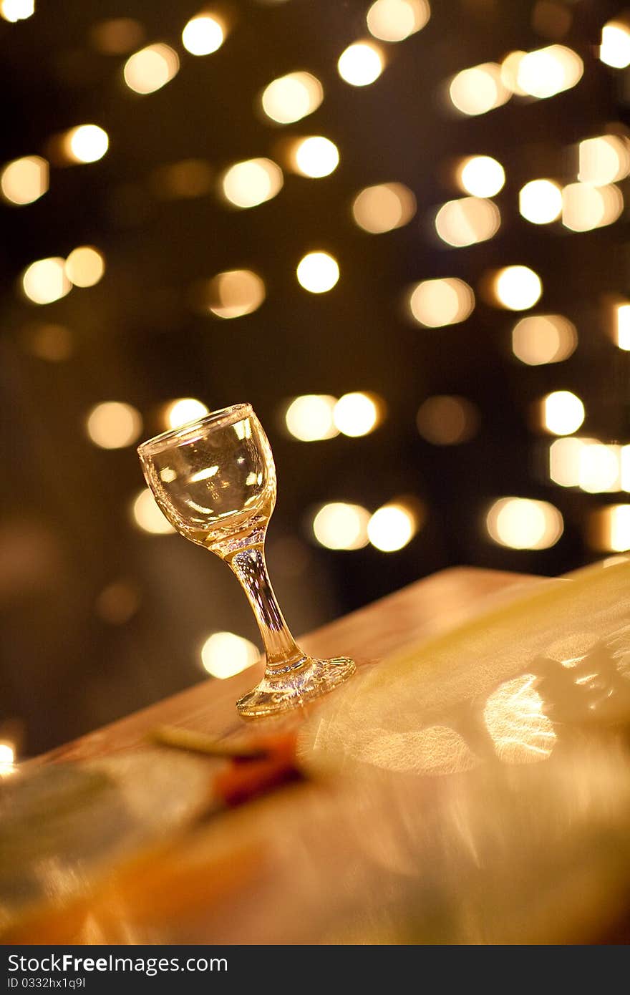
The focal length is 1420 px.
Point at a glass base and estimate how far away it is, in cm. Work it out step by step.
Pixel: (295, 686)
Endpoints: (238, 709), (354, 662)
Size in pixels = sqrt((354 - 238)^2 + (709 - 662)^2) = 125 px
Physical size: about 4.6 cm
Distance from the camera = focal length * physical size / size in pixels = 1420 * 4.6 / 125 = 52.3 cm
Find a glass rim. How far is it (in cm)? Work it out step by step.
Pixel: (196, 426)
Endpoints: (137, 449), (251, 406)
Size in pixels = sqrt((251 - 137)^2 + (449 - 406)^2) = 122 px
Physical size: about 4.3 cm
Distance from the camera = focal length * physical size / size in pixels = 1420 * 4.3 / 122 = 50.0 cm
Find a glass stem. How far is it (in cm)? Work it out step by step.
Pixel: (265, 608)
Endpoints: (243, 549), (288, 666)
Size in pixels = sqrt((288 - 243)^2 + (666 - 549)^2) = 125 px
Physical size: about 4.7 cm
Distance from the camera = focal length * physical size / size in pixels = 1420 * 4.7 / 125 = 53.4 cm
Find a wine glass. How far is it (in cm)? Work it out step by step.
Pixel: (234, 530)
Endpoints: (192, 422), (300, 703)
Size in pixels = sqrt((300 - 192)^2 + (703 - 422)^2) = 301 px
Physical size: about 10.9 cm
Distance from the camera = focal length * physical size / size in pixels = 1420 * 10.9 / 301 = 51.4 cm
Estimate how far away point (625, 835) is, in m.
0.347
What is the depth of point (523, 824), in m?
0.360
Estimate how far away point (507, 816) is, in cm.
36.5
